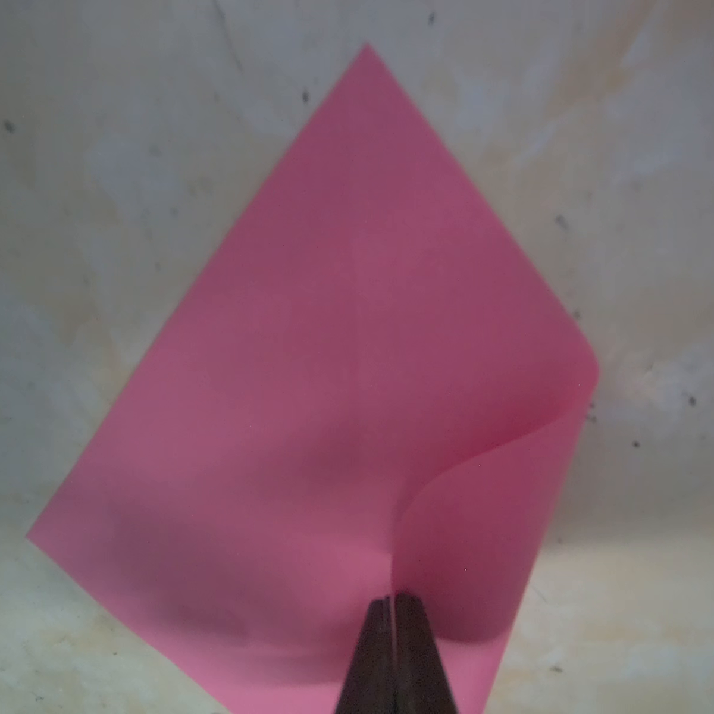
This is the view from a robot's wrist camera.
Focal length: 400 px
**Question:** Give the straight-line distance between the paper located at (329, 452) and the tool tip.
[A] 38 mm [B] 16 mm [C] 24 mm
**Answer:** A

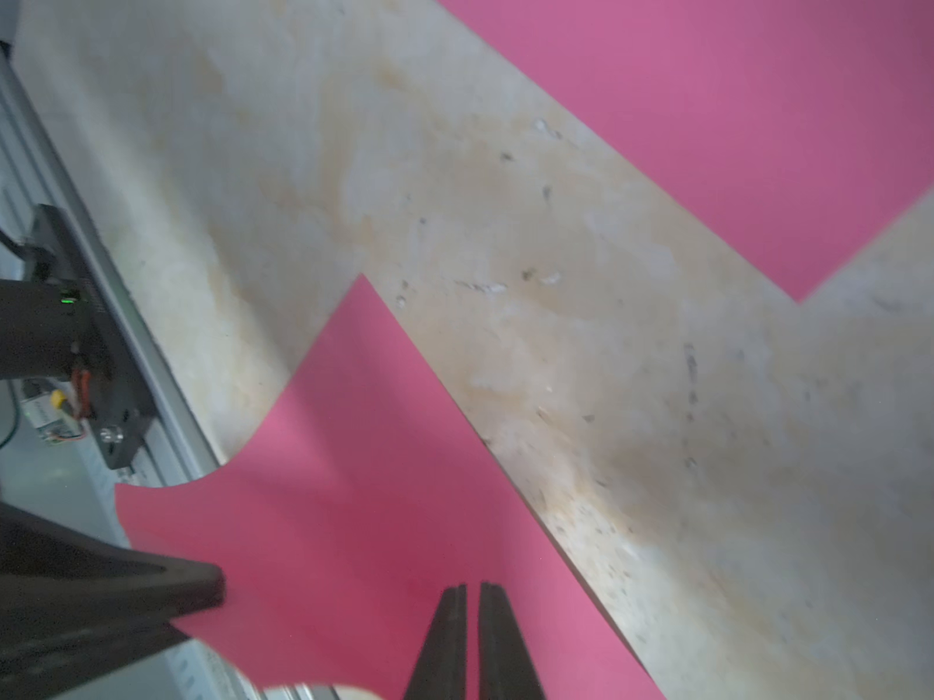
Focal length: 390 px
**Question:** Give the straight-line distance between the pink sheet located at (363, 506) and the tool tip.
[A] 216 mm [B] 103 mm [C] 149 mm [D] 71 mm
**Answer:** B

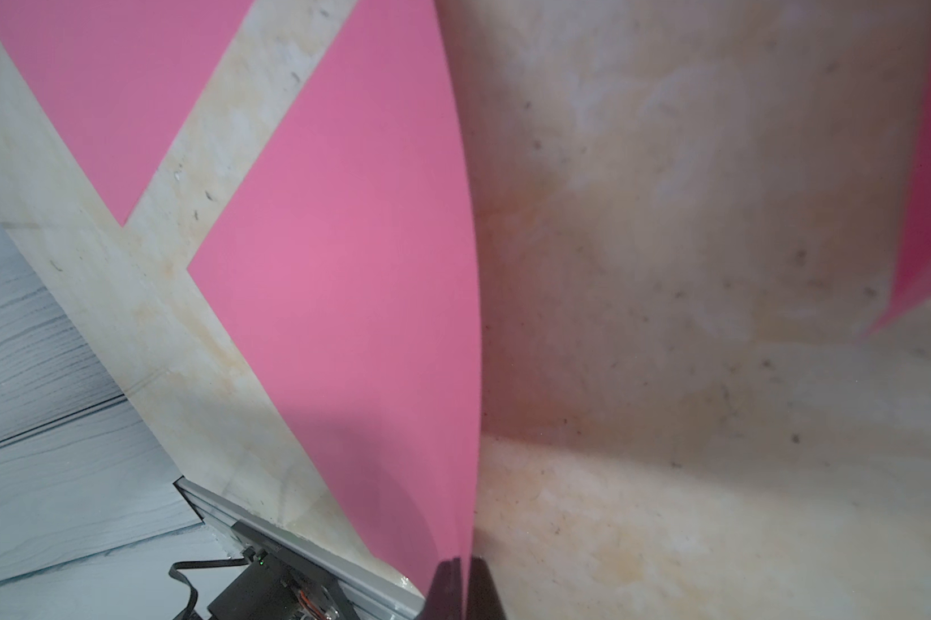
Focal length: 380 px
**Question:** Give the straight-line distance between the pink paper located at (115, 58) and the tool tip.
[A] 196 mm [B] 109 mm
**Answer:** A

